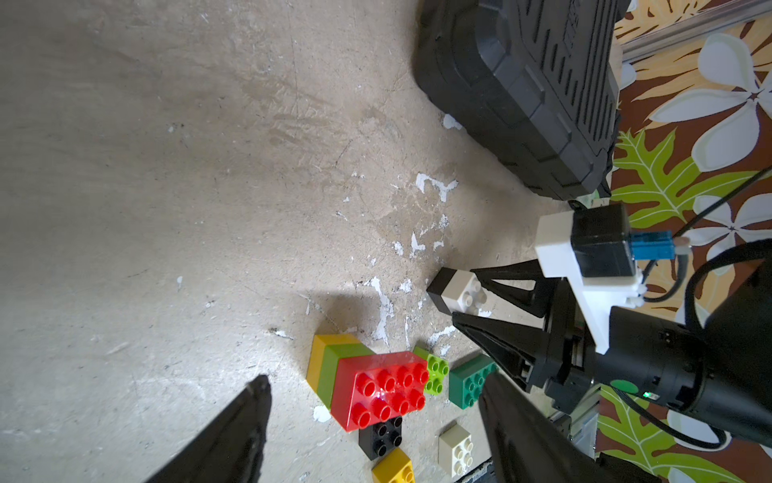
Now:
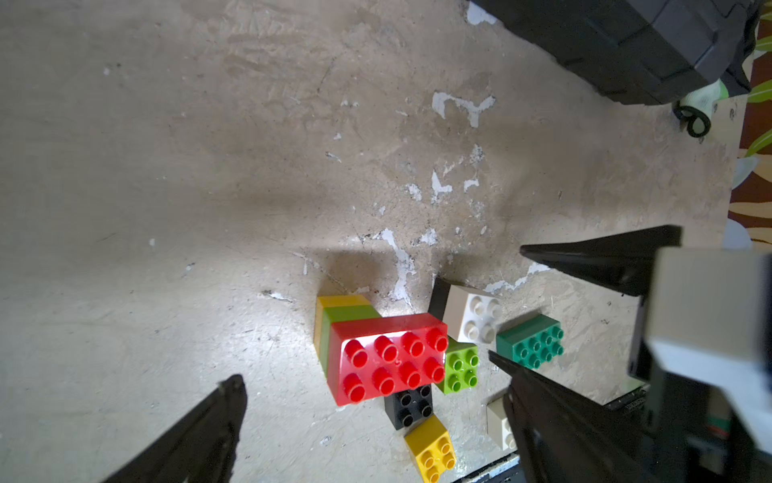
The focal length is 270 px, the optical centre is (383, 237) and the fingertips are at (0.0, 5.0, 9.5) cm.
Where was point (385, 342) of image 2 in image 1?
[386, 375]
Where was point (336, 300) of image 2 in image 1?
[331, 338]
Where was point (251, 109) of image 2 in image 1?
[284, 172]
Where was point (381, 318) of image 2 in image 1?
[379, 355]
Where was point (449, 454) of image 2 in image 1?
[412, 482]
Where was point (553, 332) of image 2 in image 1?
[491, 369]
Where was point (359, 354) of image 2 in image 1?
[369, 384]
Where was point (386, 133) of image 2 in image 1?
[382, 200]
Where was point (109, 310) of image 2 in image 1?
[125, 344]
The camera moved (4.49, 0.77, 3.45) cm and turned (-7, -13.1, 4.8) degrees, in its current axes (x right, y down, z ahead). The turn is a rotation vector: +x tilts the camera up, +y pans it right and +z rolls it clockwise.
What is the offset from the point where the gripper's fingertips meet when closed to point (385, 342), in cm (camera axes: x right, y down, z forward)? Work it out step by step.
In image 1: (386, 375)
Lens distortion: small
Corrected for the turn = (386, 375) rotated by (7, 13.1, -4.8) degrees = (457, 336)
Parallax in x = 457 - 385 = 72 px
Pixels from centre = 457 - 383 = 74 px
Depth = (focal length · move right - pixels from centre · move ahead) / parallax = (270 · 4.49 - 74 · 3.45) / 72 = (1212.3 - 255.3) / 72 = 957 / 72 = 13.3 cm
Right of the camera ≈ 0.1 cm
Down from the camera ≈ 4.9 cm
From the fingertips = (right, down, depth) - fingertips = (0.1, 4.9, 13.3) - (0.0, 5.0, 9.5) = (0.1, -0.1, 3.8) cm
If I closed now, would that point be between the fingertips? no
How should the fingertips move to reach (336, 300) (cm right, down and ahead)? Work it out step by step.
In image 1: (331, 338)
Lens distortion: small
Corrected for the turn = (331, 338) rotated by (7, 13.1, -4.8) degrees = (401, 302)
Parallax in x = 401 - 336 = 65 px
Pixels from centre = 401 - 383 = 18 px
Depth = (focal length · move right - pixels from centre · move ahead) / parallax = (270 · 4.49 - 18 · 3.45) / 65 = (1212.3 - 62.1) / 65 = 1150.2 / 65 = 17.7 cm
Right of the camera ≈ -3.0 cm
Down from the camera ≈ 3.9 cm
From the fingertips = (right, down, depth) - fingertips = (-3.0, 3.9, 17.7) - (0.0, 5.0, 9.5) = (-3.0, -1.1, 8.2) cm
If I closed now, would that point be between the fingertips? no
